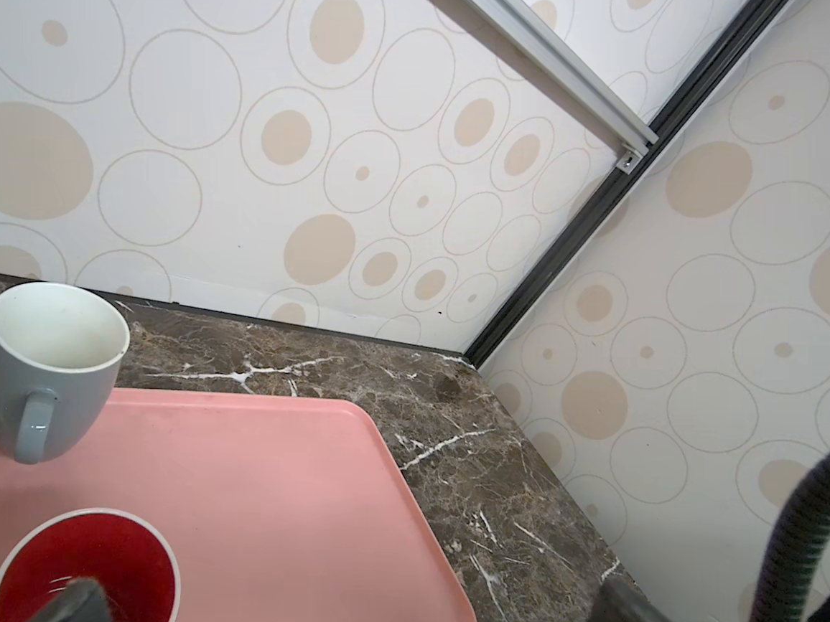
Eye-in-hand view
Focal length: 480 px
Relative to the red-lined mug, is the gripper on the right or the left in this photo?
right
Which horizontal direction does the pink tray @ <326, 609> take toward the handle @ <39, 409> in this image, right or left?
left
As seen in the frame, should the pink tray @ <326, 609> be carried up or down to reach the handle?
up
